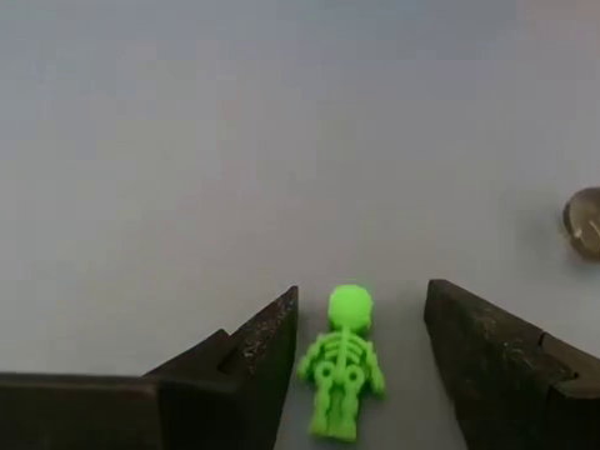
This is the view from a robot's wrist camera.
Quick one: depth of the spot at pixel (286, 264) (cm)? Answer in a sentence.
In camera coordinates, the spot at pixel (286, 264) has a depth of 11cm.

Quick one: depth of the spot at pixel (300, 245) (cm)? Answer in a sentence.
In camera coordinates, the spot at pixel (300, 245) has a depth of 12cm.

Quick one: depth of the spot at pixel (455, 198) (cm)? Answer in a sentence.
In camera coordinates, the spot at pixel (455, 198) has a depth of 12cm.

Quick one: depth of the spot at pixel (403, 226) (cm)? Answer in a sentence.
In camera coordinates, the spot at pixel (403, 226) has a depth of 12cm.

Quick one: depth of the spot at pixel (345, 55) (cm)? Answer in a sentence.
In camera coordinates, the spot at pixel (345, 55) has a depth of 16cm.

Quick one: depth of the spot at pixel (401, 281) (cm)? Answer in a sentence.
In camera coordinates, the spot at pixel (401, 281) has a depth of 11cm.

